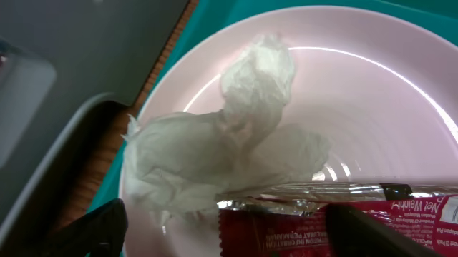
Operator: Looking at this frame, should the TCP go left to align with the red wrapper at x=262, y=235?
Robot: No
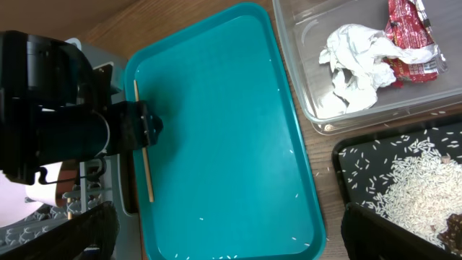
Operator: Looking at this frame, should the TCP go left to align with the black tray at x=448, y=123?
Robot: No
